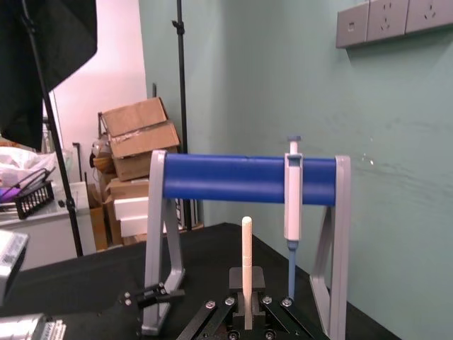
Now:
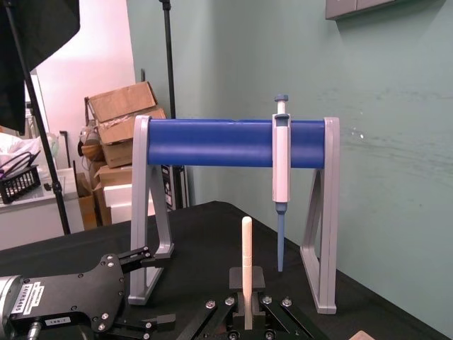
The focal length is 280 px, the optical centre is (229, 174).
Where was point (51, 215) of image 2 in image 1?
[64, 230]
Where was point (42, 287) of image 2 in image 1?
[64, 326]
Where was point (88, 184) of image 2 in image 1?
[98, 195]
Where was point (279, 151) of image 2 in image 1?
[291, 190]
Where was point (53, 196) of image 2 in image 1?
[66, 212]
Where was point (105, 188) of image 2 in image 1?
[116, 201]
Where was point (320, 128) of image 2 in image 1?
[331, 167]
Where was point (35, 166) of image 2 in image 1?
[49, 181]
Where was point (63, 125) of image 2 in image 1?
[75, 137]
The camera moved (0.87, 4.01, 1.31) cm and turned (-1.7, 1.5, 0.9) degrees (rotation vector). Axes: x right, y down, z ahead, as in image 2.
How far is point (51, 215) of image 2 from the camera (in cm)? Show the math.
In image 1: (64, 230)
Lens distortion: small
With the camera's turn undone = (64, 230) rotated by (1.7, -1.5, -0.9) degrees = (56, 225)
Shift in y = 225 - 215 = 10 px
Pixels from centre = 225 - 174 = 51 px
Depth = (focal length × move down - pixels from centre × move ahead) / shift = (280 × 4.01 - 51 × 1.31) / 10 = (1122.8 - 66.81) / 10 = 1055.99 / 10 = 105.6 cm
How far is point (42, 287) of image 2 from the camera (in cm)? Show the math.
In image 1: (64, 326)
Lens distortion: small
With the camera's turn undone = (64, 326) rotated by (1.7, -1.5, -0.9) degrees = (59, 320)
Shift in y = 320 - 287 = 33 px
Pixels from centre = 320 - 174 = 146 px
Depth = (focal length × move down - pixels from centre × move ahead) / shift = (280 × 4.01 - 146 × 1.31) / 33 = (1122.8 - 191.26) / 33 = 931.54 / 33 = 28.2 cm
